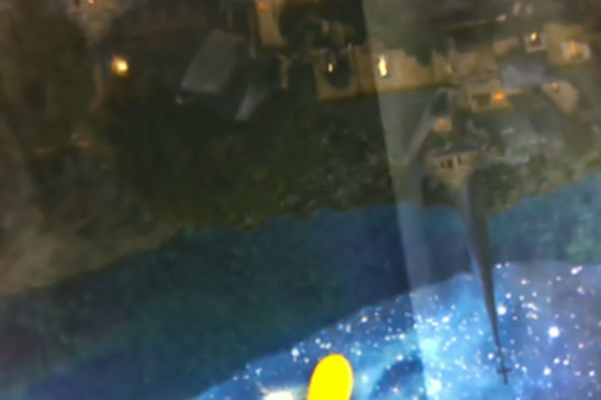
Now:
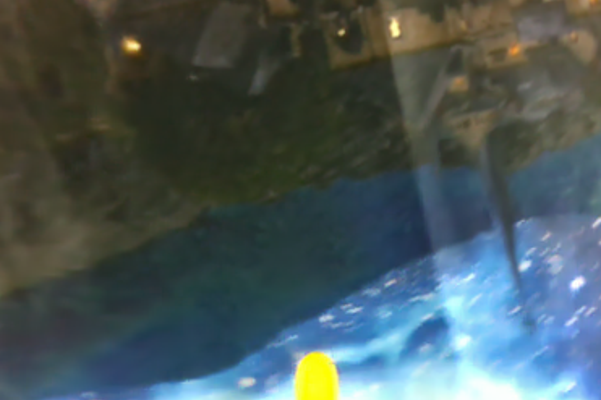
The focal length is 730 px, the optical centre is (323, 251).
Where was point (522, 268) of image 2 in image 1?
[499, 312]
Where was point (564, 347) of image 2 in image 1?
[539, 398]
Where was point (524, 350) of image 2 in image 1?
[497, 399]
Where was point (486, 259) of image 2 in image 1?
[463, 302]
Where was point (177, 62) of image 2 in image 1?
[165, 85]
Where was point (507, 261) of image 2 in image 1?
[485, 305]
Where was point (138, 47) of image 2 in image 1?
[127, 68]
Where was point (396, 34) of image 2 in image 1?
[383, 73]
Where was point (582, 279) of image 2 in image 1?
[558, 328]
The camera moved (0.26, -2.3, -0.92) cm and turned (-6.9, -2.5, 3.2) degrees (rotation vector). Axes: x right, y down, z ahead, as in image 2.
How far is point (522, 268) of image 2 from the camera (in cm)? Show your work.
Same point in image 1: (499, 312)
Lens distortion: small
Corrected for the turn = (499, 312) rotated by (6.9, 2.5, -3.2) degrees = (533, 213)
Parallax in y = 213 - 268 = -55 px
Pixels from centre = 213 - 251 = -38 px
Depth = (focal length × move down - pixels from centre × move ahead) / parallax = (730 × (-2.3) - (-38) × (-0.92)) / (-55) = (-1679 - 34.96) / (-55) = -1713.96 / (-55) = 31.2 cm
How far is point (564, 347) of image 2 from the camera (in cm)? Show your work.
Same point in image 1: (539, 398)
Lens distortion: small
Corrected for the turn = (539, 398) rotated by (6.9, 2.5, -3.2) degrees = (576, 297)
Parallax in y = 297 - 347 = -50 px
Pixels from centre = 297 - 251 = 46 px
Depth = (focal length × move down - pixels from centre × move ahead) / parallax = (730 × (-2.3) - 46 × (-0.92)) / (-50) = (-1679 - (-42.32)) / (-50) = -1636.68 / (-50) = 32.7 cm
